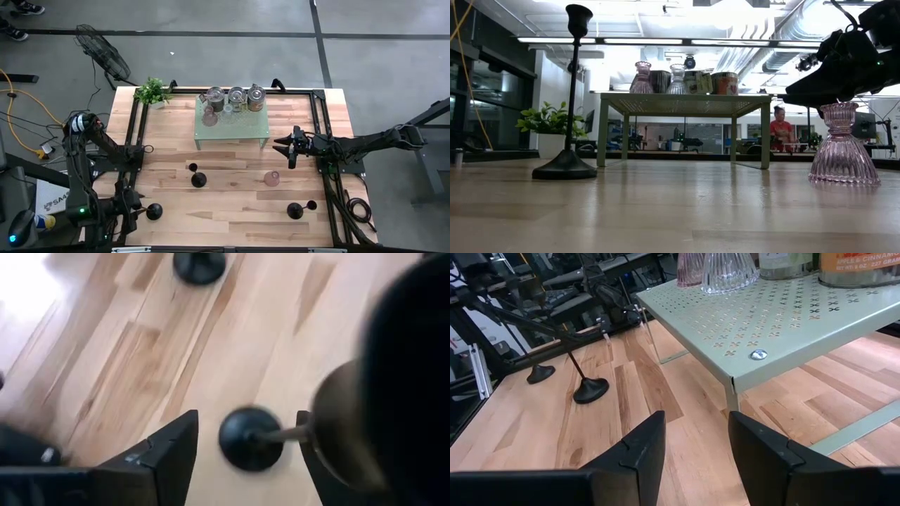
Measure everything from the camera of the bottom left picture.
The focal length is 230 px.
Q1. Robot, how far forward along the gripper's axis is the upright candle holder at (250, 437) from your fingertips?
A. 195 millimetres
B. 115 millimetres
C. 557 millimetres
D. 329 millimetres
A1. B. 115 millimetres

Q2. Sideways distance, fingertips to the upright candle holder at (250, 437)? Give it in mm.
A2. 16 millimetres right

